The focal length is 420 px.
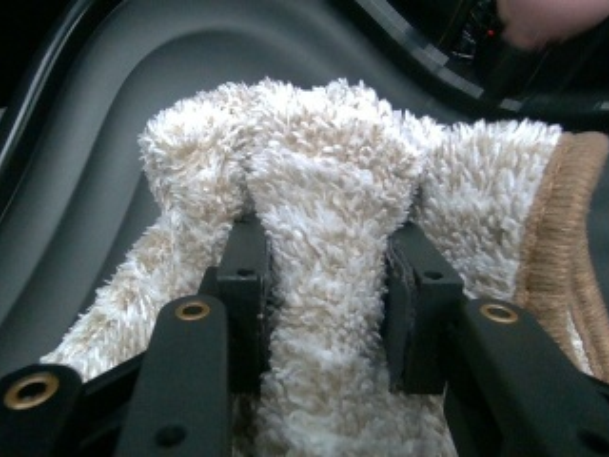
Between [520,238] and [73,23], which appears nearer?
[520,238]

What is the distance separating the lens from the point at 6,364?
0.364 feet

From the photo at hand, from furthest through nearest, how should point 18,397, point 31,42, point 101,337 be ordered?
1. point 31,42
2. point 101,337
3. point 18,397

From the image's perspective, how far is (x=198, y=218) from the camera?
101mm

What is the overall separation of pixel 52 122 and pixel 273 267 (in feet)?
0.302

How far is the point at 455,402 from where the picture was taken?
7.4 centimetres

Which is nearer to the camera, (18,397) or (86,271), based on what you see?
(18,397)

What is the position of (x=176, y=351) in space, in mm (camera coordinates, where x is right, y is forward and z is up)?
(-19, 61, -18)

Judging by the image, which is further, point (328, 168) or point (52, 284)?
point (52, 284)

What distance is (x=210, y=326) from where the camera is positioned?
67 millimetres

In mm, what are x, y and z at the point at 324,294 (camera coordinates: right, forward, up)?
(4, 90, -14)

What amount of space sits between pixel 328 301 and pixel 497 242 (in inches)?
1.68

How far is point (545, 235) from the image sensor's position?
96 millimetres

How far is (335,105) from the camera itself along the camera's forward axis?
105mm

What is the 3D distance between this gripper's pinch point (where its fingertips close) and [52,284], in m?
0.077

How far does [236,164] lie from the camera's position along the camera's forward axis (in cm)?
10.4

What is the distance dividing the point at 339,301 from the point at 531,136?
59 mm

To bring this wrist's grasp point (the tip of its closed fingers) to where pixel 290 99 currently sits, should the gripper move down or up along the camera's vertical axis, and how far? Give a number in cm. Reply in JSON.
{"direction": "up", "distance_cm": 4.0}

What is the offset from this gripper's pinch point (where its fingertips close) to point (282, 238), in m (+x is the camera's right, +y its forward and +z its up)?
(-0.007, -0.018, 0.004)

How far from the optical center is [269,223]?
98 mm

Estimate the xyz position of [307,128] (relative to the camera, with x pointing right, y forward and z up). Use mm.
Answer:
(1, 100, 24)

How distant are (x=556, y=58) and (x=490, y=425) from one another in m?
1.660

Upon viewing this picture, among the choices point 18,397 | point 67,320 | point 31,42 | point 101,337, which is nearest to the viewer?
point 18,397

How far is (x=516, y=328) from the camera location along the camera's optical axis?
69mm

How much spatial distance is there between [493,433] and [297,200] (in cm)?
5.8

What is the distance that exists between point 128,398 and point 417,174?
79 mm

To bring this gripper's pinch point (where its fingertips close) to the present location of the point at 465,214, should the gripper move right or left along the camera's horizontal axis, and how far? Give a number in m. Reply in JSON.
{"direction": "right", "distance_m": 0.037}
